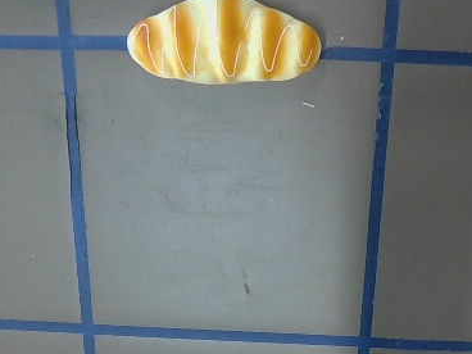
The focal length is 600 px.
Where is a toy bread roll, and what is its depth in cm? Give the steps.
Location: (214, 39)
Edges: (127, 37), (318, 37)
Apparent size = 318 - 127 = 191 px
Actual size: about 13.2 cm
Distance from the camera = focal length * actual size / apparent size = 600 * 13.2 / 191 = 41.5 cm
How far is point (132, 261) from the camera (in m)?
0.495
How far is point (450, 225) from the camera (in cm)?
47.8
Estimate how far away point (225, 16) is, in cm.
40.3
